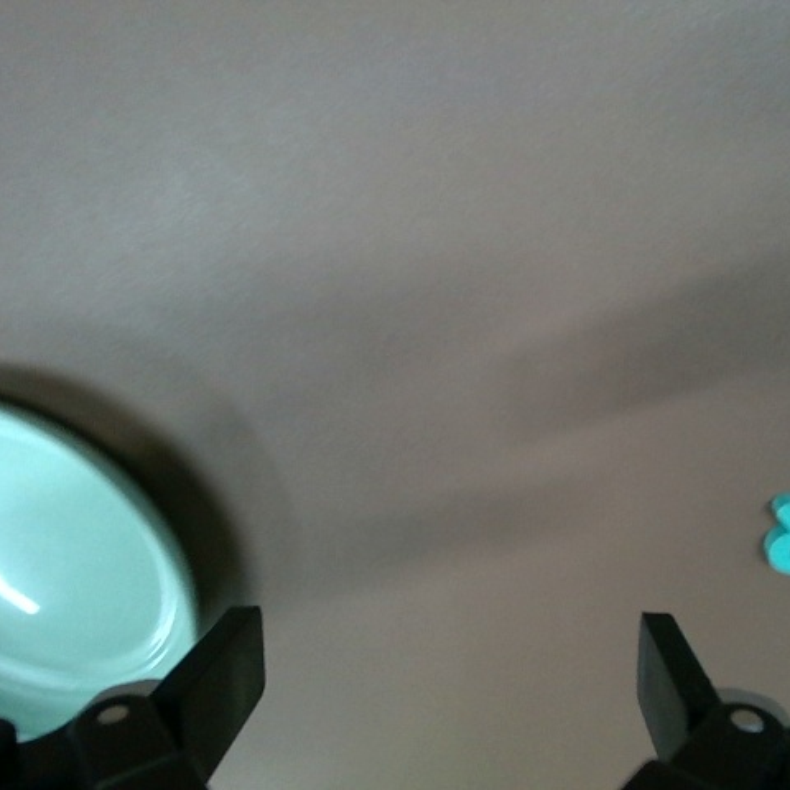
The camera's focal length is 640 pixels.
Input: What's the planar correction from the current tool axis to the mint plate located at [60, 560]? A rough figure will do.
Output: 8 inches left, then 1 inch down.
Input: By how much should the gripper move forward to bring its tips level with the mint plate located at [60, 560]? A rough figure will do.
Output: Approximately 5 inches.
